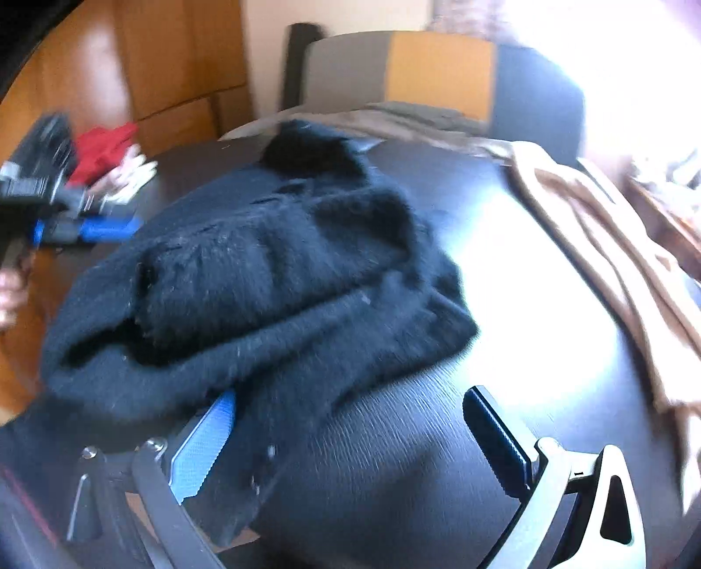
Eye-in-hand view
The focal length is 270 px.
I'd like the distance from the camera to the surface at (412, 367). Round it.

around 14 cm

I'd like the distance from the camera to the surface at (146, 148). Round it.

around 78 cm

I'd like the distance from the camera to the surface at (278, 482). Round it.

around 11 cm

I'd like the distance from the camera to the surface at (229, 110). Round it.

around 107 cm

